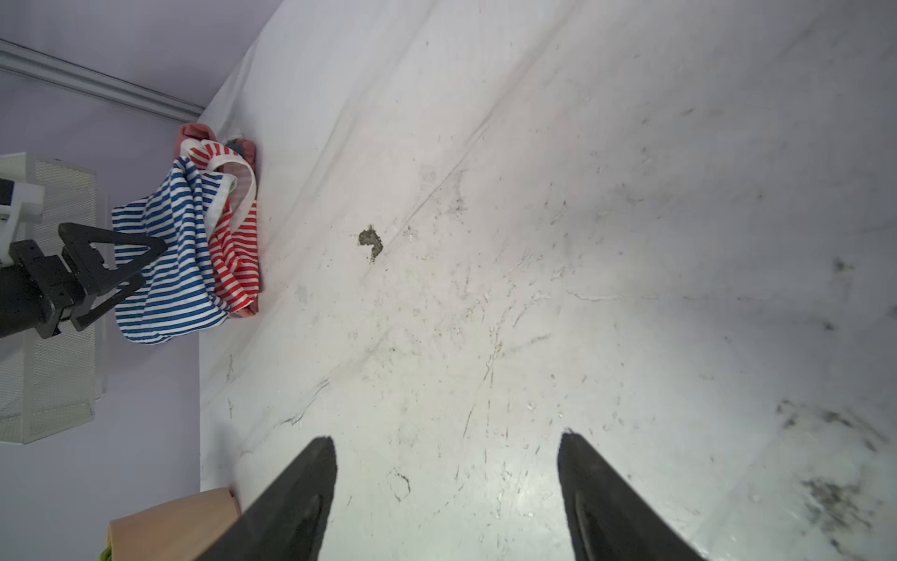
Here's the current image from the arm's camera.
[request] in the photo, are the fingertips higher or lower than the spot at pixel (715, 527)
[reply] higher
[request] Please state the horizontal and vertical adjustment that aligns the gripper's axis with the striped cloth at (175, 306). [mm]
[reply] 297 millimetres to the left, 105 millimetres down
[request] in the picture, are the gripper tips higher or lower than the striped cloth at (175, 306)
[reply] lower
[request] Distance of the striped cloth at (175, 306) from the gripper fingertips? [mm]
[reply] 396 millimetres
